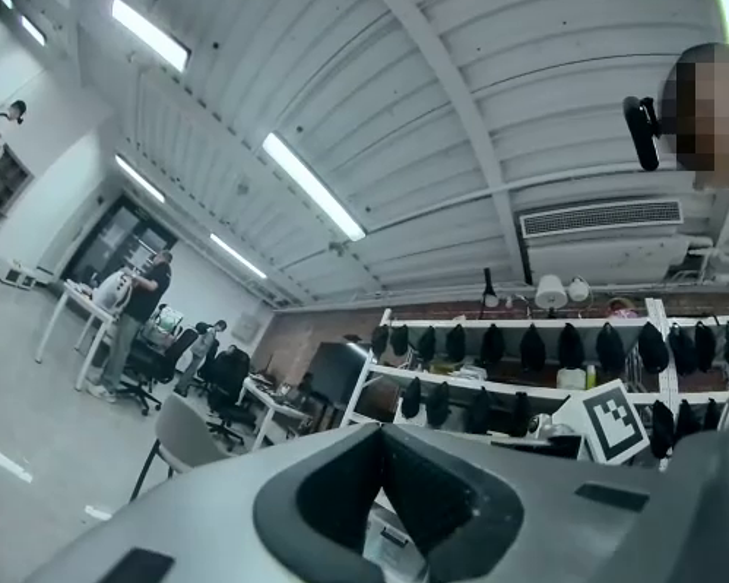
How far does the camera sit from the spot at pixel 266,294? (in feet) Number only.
16.8
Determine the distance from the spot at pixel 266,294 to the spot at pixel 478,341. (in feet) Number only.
15.9
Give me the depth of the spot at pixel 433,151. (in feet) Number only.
5.2
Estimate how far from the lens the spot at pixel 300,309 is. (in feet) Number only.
15.5
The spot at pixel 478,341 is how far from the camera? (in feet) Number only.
4.9
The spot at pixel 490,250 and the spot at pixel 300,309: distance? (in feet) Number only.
12.7
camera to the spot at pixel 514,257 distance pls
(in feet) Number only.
5.9
